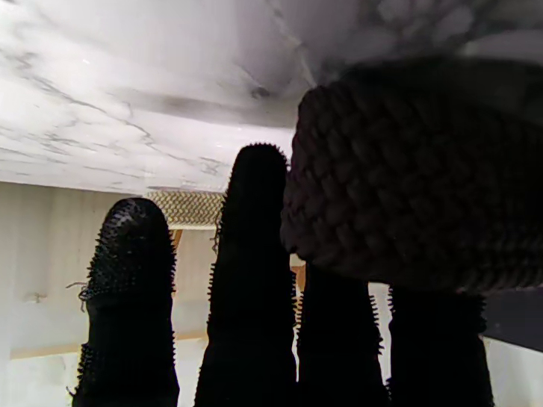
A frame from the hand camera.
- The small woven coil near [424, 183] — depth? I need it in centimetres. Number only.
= 6.4
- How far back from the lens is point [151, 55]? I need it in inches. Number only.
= 3.3
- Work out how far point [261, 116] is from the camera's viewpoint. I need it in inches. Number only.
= 4.8
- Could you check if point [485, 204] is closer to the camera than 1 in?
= No.
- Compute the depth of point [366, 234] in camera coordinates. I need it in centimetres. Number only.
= 6.7
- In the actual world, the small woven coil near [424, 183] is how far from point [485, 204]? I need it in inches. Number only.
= 0.4
